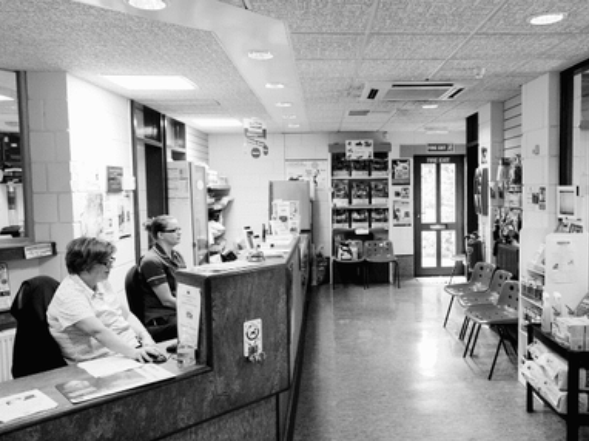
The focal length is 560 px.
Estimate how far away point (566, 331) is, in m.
3.740
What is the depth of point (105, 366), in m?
2.584
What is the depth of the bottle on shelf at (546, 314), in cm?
422.1
